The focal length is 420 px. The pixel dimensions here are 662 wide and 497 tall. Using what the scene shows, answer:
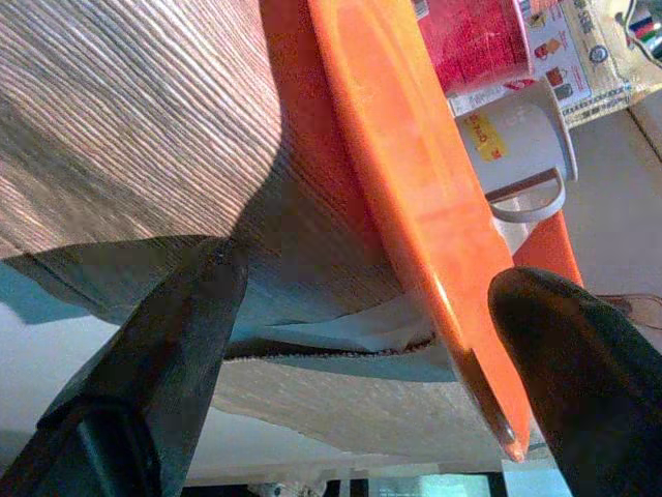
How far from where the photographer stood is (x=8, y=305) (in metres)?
0.150

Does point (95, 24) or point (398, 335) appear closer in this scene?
point (95, 24)

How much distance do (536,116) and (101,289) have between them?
283mm

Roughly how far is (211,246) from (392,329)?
7.5cm

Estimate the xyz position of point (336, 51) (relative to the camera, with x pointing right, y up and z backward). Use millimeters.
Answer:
(0, 36, -76)

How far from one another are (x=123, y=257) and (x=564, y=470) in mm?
116

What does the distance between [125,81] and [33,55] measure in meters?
0.014

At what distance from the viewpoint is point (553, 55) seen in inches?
17.58

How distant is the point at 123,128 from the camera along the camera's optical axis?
0.263 ft

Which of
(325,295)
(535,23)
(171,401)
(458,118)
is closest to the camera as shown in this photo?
(171,401)

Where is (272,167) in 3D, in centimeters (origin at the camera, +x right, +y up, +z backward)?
(-1.3, 1.7, -8.9)

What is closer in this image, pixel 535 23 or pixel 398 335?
pixel 398 335

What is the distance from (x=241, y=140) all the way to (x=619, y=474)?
0.086 meters

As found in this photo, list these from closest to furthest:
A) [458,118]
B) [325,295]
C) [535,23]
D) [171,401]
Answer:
1. [171,401]
2. [325,295]
3. [458,118]
4. [535,23]

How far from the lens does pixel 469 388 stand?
0.085 metres

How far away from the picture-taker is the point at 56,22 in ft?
0.212

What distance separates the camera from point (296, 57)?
0.267 feet

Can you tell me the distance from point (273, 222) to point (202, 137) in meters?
0.027

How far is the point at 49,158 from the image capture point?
0.286 ft

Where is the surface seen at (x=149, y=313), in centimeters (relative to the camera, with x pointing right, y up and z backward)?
(-3.1, -1.1, -7.1)

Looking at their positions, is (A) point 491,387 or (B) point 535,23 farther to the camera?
(B) point 535,23

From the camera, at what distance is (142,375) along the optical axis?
0.200 feet

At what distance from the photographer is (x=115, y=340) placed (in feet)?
0.217
